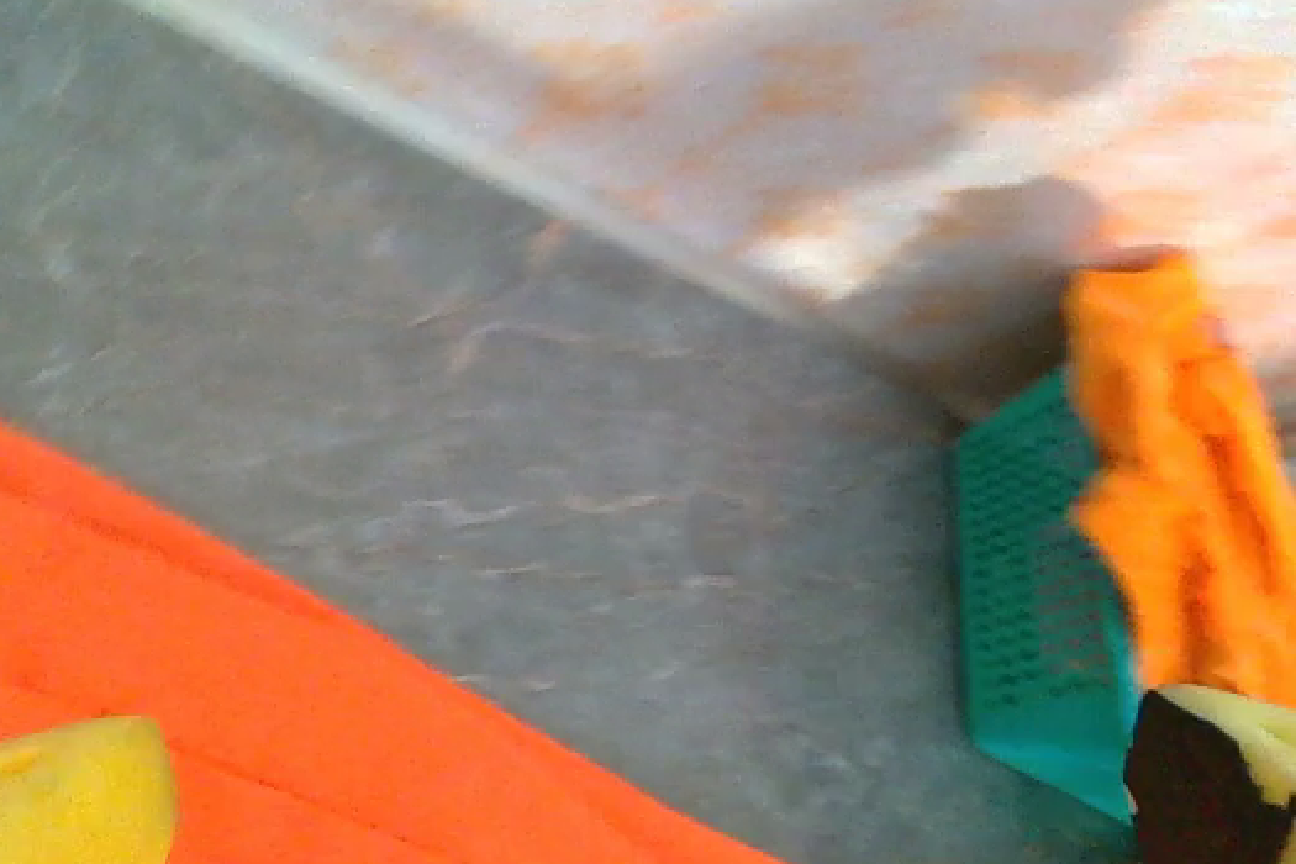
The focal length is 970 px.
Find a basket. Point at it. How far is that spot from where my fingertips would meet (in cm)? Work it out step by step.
Where the fingertips would meet: at (644, 739), depth: about 9.4 cm
Basket: at (1040, 603), depth: about 50.7 cm
Forward = object depth - fingertip depth = 50.7 - 9.4 = 41.3 cm
Right of the fingertips: about 21.3 cm
Down from the fingertips: about 8.3 cm
Straight-line distance = sqrt(forward^2 + right^2 + down^2) = sqrt(41.3^2 + 21.3^2 + 8.3^2) = 47.2 cm
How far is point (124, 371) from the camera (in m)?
0.276
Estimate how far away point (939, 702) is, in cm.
51.3
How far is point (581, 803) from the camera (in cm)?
31.1
